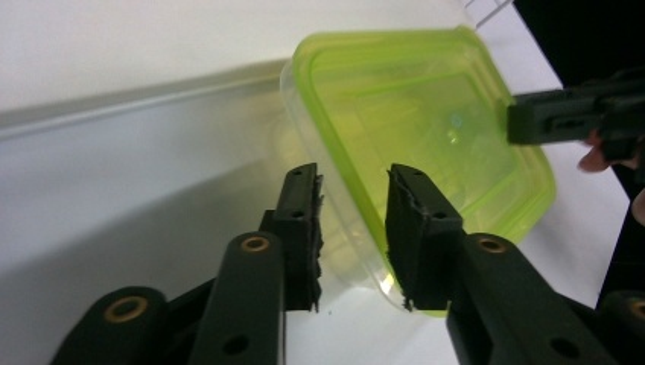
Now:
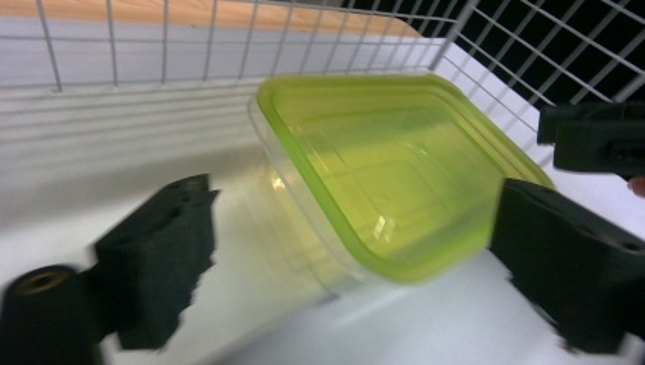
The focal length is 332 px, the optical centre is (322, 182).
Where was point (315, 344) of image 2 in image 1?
[197, 134]
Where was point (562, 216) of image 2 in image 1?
on the gripper
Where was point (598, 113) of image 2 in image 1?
moved
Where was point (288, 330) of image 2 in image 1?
[165, 115]
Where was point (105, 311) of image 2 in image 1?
on the gripper
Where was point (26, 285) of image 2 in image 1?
on the gripper
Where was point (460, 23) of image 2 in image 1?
out of view
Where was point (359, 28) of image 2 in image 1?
out of view
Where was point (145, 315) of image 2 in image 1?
on the gripper
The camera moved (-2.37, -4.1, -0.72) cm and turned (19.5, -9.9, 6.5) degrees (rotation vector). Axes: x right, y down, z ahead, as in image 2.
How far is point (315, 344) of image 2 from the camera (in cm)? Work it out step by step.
In image 1: (197, 134)
Lens distortion: small
With the camera's turn undone = (197, 134) rotated by (-19.5, 9.9, -6.5) degrees = (260, 259)
Shift in y = 259 - 344 = -85 px
Pixels from centre = 259 - 182 = 77 px
Depth = (focal length * move down - pixels from centre * move ahead) / shift = (332 * (-4.1) - 77 * (-0.72)) / (-85) = (-1361.2 - (-55.44)) / (-85) = -1305.76 / (-85) = 15.4 cm
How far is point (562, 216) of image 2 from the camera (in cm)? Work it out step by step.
In image 1: it moves with the camera, so can't triangulate
Estimated depth ≈ 7.1 cm
